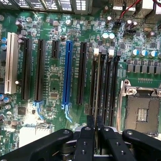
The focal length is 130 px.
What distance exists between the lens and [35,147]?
82 mm

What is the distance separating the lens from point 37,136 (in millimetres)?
193

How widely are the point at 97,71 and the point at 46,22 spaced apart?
0.105 metres

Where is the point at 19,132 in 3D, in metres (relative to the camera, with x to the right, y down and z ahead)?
(-0.086, 0.074, 0.188)

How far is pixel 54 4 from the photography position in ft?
0.614

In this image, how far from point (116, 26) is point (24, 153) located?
180mm

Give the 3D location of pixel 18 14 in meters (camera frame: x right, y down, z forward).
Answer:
(-0.091, -0.097, 0.196)

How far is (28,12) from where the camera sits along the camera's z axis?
0.196 metres

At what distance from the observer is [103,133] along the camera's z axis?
0.343 feet

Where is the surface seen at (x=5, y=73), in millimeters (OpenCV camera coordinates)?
(-103, -9, 183)

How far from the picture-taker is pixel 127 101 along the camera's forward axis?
19.4 centimetres

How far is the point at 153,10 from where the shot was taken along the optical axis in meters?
0.168

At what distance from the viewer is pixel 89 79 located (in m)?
0.196

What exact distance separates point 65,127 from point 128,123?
95 millimetres

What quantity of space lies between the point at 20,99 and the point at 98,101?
0.118m

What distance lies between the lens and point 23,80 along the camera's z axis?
0.616 feet

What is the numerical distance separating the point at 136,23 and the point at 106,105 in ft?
0.406

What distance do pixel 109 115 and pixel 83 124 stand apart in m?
0.042
